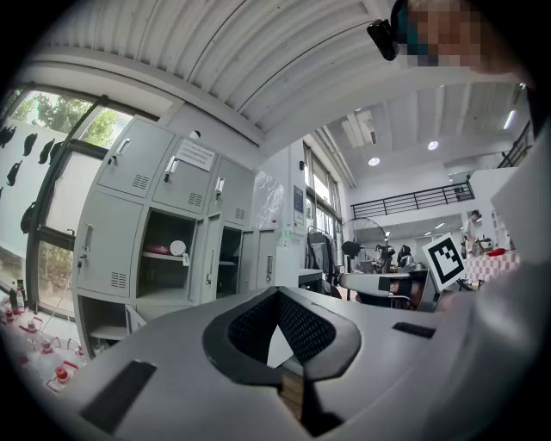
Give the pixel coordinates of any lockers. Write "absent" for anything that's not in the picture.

(167, 258)

